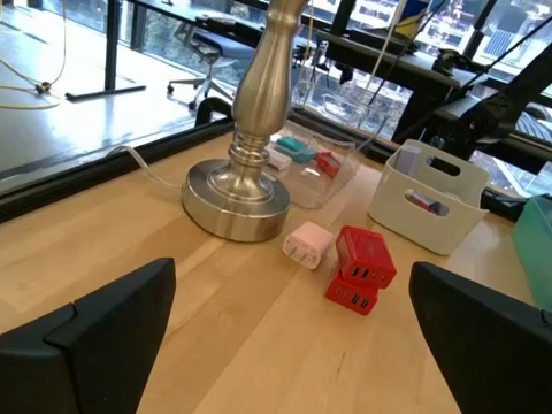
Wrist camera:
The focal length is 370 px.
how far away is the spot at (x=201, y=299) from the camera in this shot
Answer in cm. The camera is 32.3 cm from the spot at (x=201, y=299).
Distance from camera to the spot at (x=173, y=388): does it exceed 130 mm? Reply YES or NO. YES
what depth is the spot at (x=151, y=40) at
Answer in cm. I'd estimate 352.3 cm.
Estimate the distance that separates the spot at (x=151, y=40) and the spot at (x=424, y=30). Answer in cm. 287.1 cm
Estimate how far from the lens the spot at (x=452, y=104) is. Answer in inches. That's 40.2 in.
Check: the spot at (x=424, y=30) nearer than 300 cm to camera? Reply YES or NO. YES
